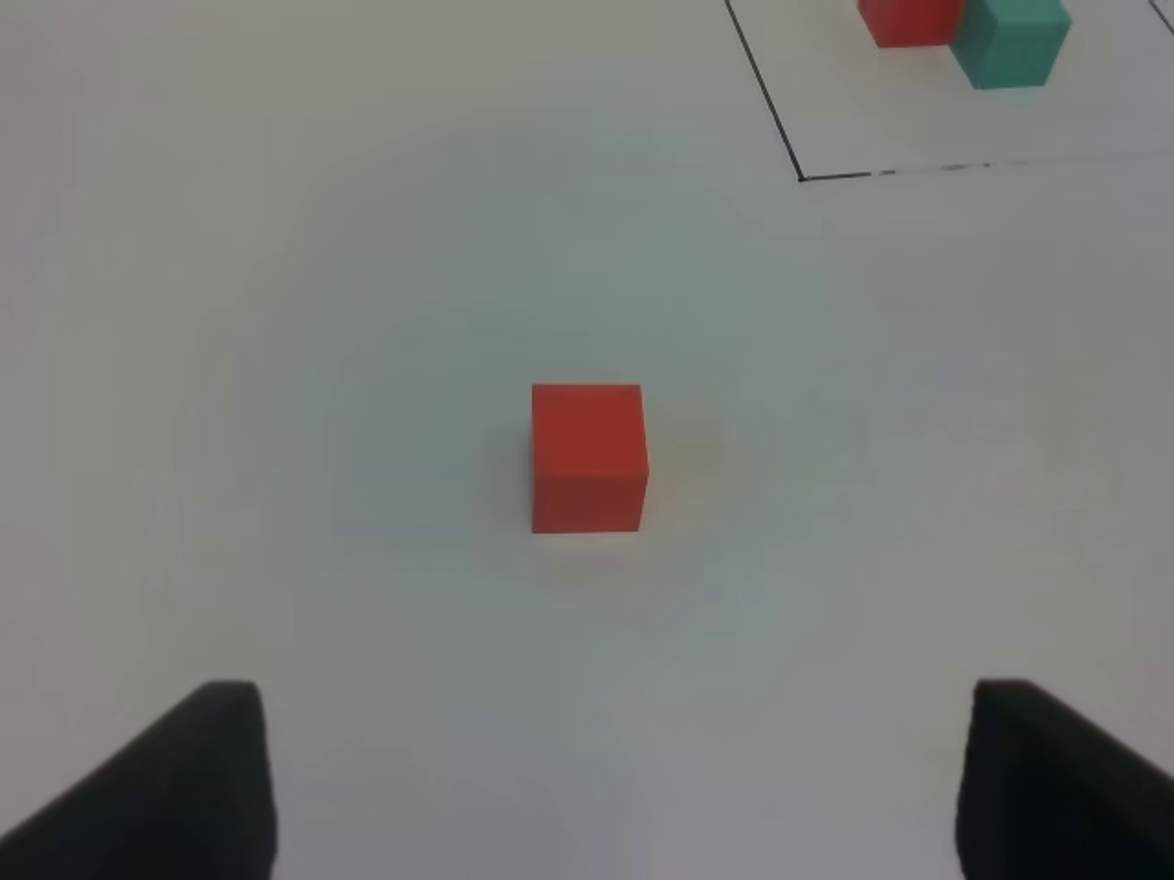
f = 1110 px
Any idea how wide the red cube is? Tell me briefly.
4 cm wide.

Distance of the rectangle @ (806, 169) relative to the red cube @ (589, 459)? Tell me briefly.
21 cm or so.

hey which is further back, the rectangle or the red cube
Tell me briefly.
The rectangle is the farther one.

